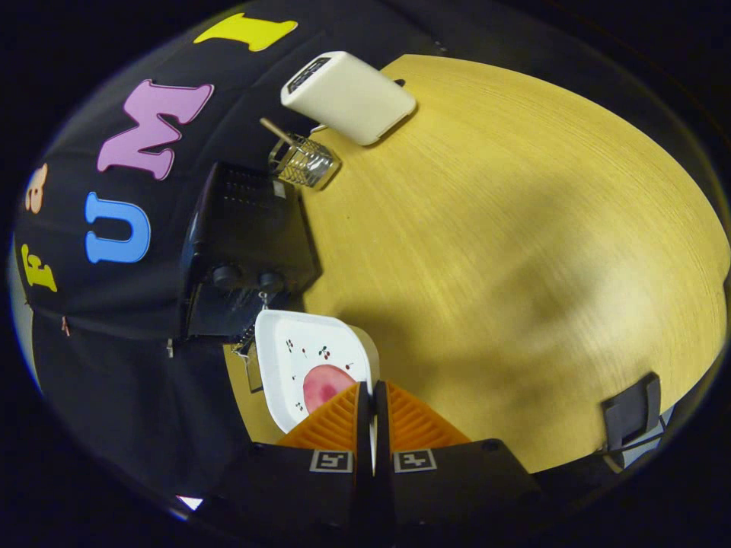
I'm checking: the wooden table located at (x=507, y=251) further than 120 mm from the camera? Yep
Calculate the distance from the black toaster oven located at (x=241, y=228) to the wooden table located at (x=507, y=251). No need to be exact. 316 mm
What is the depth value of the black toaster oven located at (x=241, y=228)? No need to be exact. 303 mm
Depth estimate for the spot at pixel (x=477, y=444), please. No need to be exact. 59 mm
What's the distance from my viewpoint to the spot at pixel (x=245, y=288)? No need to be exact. 311 mm
